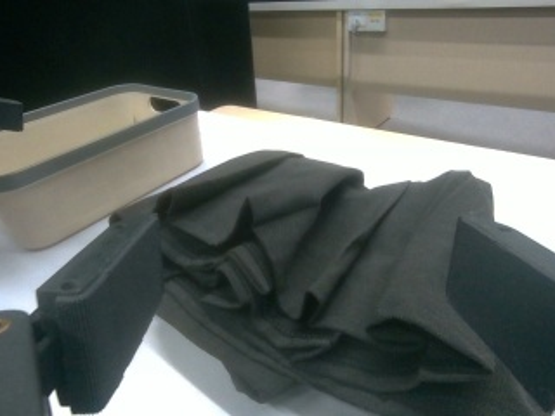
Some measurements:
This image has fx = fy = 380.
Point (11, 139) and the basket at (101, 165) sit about 171 millimetres from each other.
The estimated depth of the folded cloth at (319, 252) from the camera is 275 millimetres.
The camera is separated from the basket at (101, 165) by 392 millimetres.
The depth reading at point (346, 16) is 1668 millimetres.
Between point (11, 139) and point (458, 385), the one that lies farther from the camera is point (11, 139).
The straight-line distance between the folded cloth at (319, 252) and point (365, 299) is 53 millimetres.
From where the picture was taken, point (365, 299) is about 235 millimetres away.
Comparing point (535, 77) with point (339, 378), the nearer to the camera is point (339, 378).
